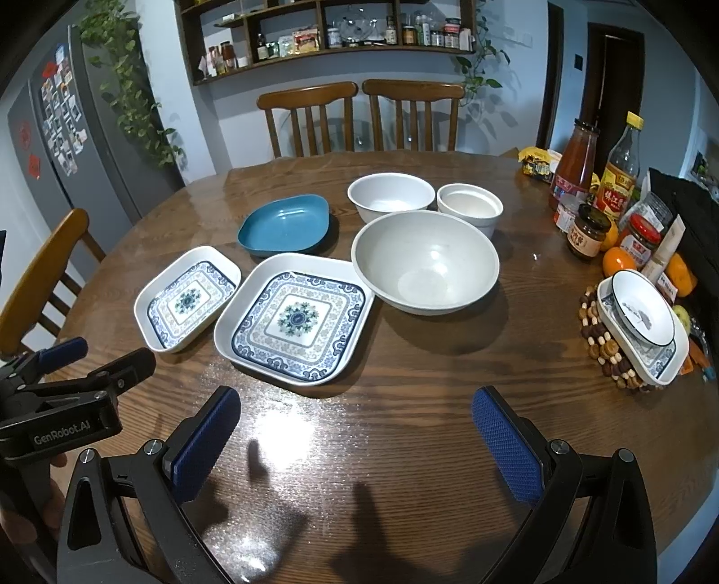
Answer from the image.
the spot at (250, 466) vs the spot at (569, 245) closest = spot at (250, 466)
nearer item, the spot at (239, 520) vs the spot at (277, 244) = spot at (239, 520)
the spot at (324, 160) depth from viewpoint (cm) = 55.1
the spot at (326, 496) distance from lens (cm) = 17.1
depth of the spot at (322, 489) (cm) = 17.5
